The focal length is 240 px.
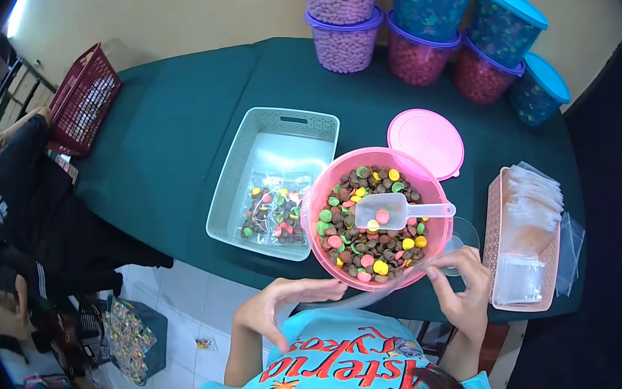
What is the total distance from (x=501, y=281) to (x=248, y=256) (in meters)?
0.565

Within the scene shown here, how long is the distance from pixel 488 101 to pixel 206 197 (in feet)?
2.772

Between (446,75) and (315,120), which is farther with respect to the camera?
(446,75)

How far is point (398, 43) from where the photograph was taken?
0.478 m

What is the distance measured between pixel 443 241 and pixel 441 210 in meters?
0.044

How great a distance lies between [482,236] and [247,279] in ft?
1.812

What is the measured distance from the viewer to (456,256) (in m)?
0.195

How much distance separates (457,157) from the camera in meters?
0.485

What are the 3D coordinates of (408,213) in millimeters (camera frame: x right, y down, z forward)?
(137, 27, 310)

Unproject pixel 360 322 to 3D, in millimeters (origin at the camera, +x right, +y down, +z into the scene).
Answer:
(76, 202, 324)

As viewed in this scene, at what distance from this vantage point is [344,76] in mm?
619

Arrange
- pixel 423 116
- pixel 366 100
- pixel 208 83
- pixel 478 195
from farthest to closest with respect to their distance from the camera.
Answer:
pixel 208 83 → pixel 366 100 → pixel 423 116 → pixel 478 195

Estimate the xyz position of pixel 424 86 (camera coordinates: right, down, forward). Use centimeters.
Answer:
(33.2, -32.0, 57.6)

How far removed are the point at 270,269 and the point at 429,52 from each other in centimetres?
66.5

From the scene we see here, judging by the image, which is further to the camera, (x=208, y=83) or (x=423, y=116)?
(x=208, y=83)

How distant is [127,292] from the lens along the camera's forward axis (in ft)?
4.270

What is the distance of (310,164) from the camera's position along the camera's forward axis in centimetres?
54.3

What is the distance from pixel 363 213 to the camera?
360 millimetres

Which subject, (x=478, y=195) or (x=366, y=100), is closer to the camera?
(x=478, y=195)

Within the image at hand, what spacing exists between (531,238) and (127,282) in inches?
88.80

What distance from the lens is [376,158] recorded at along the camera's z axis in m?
0.400

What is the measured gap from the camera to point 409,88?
0.575 metres

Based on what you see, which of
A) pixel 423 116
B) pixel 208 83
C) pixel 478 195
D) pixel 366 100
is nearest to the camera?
pixel 478 195
